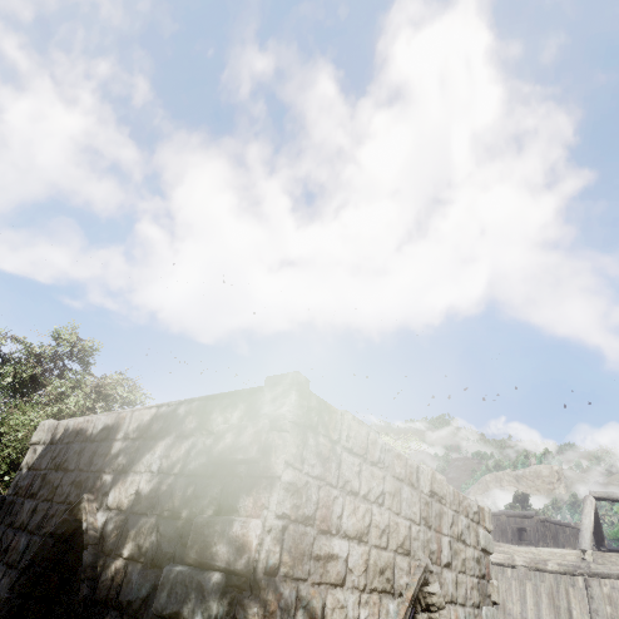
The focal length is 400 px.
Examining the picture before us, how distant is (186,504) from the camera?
3.75 metres

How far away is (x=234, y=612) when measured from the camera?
9.25 ft

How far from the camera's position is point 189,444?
4.22 m

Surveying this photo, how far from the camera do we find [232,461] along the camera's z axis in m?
3.64

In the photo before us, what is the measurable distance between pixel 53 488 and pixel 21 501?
0.91 m

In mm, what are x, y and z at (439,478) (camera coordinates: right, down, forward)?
(1966, 2641, 5931)

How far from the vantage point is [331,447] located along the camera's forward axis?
13.1ft

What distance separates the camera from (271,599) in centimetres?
291

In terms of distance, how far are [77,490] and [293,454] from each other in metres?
3.51

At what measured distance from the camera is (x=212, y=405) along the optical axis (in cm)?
435

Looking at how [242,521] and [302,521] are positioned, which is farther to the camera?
[302,521]

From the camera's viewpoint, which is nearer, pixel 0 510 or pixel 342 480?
pixel 342 480

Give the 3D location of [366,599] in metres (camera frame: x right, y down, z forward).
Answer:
(0.57, 2.96, 3.83)

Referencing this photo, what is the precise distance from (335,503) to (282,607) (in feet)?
3.41

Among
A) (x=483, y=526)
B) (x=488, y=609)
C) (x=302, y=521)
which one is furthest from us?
(x=483, y=526)

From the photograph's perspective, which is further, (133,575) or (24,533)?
(24,533)

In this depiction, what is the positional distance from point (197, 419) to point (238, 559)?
171cm

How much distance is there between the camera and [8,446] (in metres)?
9.33

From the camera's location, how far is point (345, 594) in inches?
141

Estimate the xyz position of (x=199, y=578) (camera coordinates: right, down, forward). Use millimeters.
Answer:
(-888, 2211, 3087)

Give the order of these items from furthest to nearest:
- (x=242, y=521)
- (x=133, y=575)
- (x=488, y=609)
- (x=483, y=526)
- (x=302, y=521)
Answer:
(x=483, y=526) → (x=488, y=609) → (x=133, y=575) → (x=302, y=521) → (x=242, y=521)

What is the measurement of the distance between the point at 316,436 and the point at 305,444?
0.19 metres

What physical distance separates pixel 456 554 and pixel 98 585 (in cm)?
486
